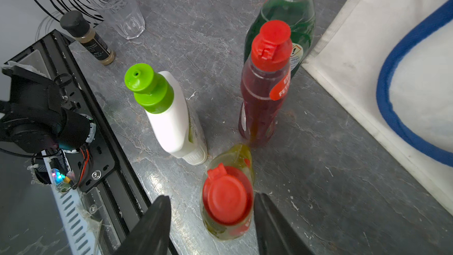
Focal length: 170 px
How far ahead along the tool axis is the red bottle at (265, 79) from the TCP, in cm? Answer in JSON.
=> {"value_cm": 7.3}
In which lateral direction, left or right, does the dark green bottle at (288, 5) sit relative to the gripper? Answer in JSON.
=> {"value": "right"}
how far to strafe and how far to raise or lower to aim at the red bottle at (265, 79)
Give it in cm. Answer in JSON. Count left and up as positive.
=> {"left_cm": -4.3, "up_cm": 4.1}
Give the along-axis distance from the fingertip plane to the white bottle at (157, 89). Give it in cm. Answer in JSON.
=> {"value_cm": 6.5}
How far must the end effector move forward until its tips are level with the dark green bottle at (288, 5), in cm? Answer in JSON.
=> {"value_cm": 13.9}
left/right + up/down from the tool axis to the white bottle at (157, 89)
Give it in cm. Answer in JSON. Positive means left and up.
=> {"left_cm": 4.4, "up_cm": 3.5}
